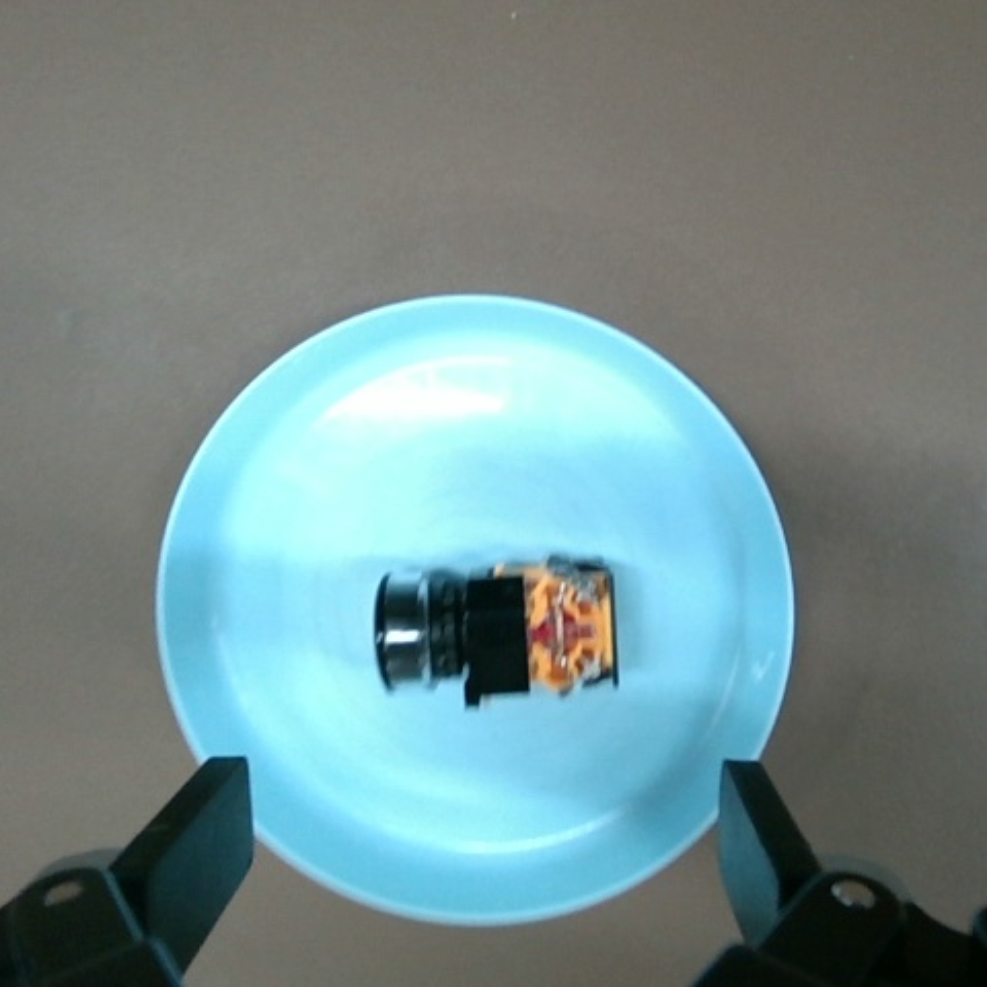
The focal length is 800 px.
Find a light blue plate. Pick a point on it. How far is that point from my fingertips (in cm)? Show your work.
Where the fingertips would meet: pixel (485, 803), depth: about 16.4 cm
Light blue plate: pixel (461, 430), depth: about 23.7 cm
Forward = object depth - fingertip depth = 23.7 - 16.4 = 7.3 cm
Right of the fingertips: about -1.2 cm
Down from the fingertips: about -8.4 cm
Total distance = sqrt(forward^2 + right^2 + down^2) = sqrt(7.3^2 + (-1.2)^2 + (-8.4)^2) = 11.2 cm
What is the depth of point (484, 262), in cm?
24.0
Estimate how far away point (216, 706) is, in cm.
24.1
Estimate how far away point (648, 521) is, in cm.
23.8
